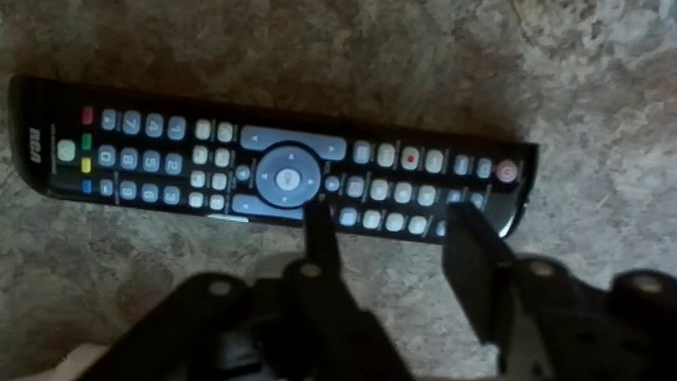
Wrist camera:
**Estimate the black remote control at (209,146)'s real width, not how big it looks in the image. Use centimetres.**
4.5 centimetres

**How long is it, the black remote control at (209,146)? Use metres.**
0.201 metres

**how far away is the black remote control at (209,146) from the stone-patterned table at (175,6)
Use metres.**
0.056 metres

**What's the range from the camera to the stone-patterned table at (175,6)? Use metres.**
0.238 metres

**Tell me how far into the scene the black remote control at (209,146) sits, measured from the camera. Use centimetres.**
23.3 centimetres

